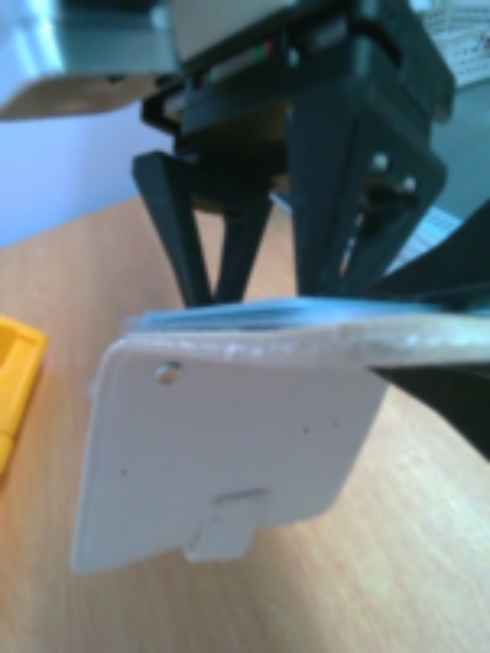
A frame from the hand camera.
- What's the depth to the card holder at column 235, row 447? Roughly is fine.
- 5 in
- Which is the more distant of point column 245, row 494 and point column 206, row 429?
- Point column 245, row 494
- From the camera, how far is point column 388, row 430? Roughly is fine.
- 11 in
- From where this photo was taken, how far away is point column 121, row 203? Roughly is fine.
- 27 in
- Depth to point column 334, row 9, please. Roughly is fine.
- 4 in
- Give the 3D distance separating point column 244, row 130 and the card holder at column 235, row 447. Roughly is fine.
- 4 in
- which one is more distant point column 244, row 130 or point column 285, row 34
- Point column 244, row 130
